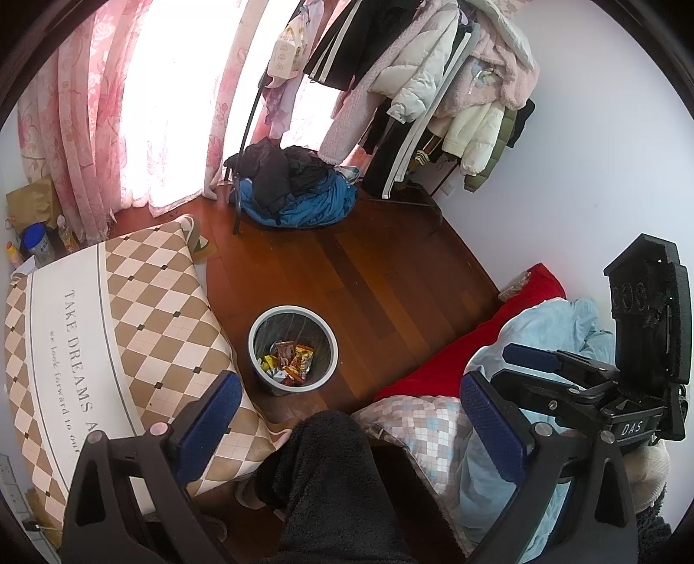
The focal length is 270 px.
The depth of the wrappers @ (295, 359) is 81.9 cm.
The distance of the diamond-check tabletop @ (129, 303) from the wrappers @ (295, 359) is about 53.4 cm.
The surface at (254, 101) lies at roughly 79.9 cm from the camera.
